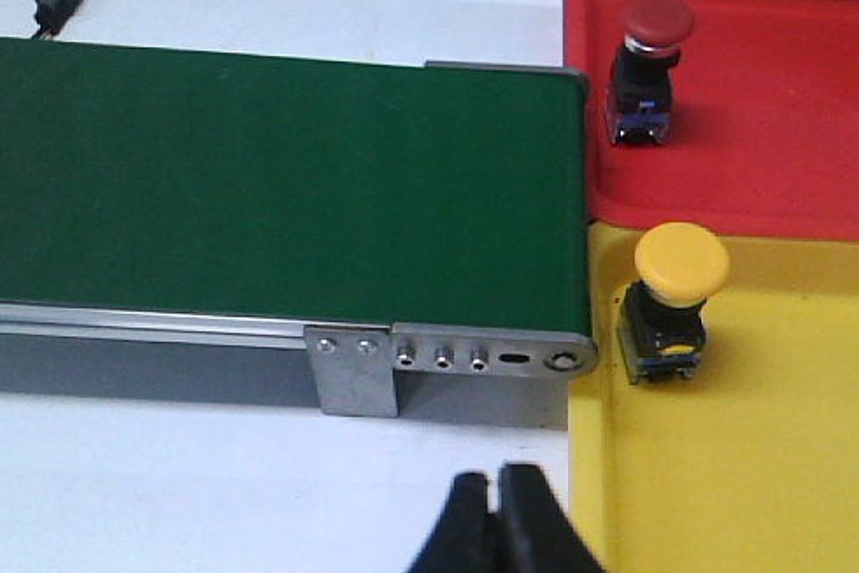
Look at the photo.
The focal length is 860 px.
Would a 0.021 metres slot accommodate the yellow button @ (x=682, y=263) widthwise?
No.
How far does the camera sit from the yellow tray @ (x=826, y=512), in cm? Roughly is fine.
The camera sees the yellow tray @ (x=826, y=512) at a depth of 36 centimetres.
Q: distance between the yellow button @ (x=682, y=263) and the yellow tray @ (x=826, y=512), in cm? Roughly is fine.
The yellow button @ (x=682, y=263) and the yellow tray @ (x=826, y=512) are 12 centimetres apart.
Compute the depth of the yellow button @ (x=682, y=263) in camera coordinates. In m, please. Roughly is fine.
The estimated depth of the yellow button @ (x=682, y=263) from the camera is 0.34 metres.
